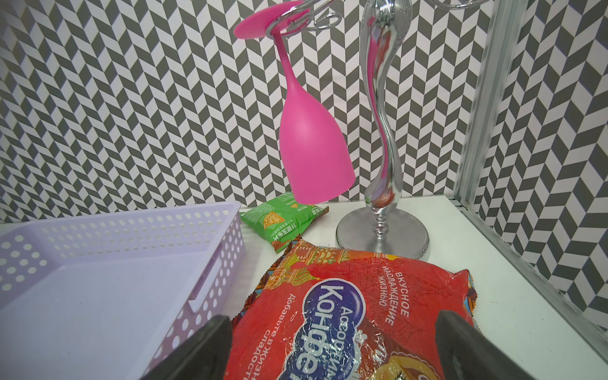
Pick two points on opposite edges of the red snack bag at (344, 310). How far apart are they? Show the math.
True span ≈ 22.9 cm
Endpoints: (247, 310), (470, 310)
Span in pixels = 470 - 247 = 223 px
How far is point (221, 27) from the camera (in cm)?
35.2
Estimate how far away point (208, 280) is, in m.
0.21
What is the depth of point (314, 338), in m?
0.18
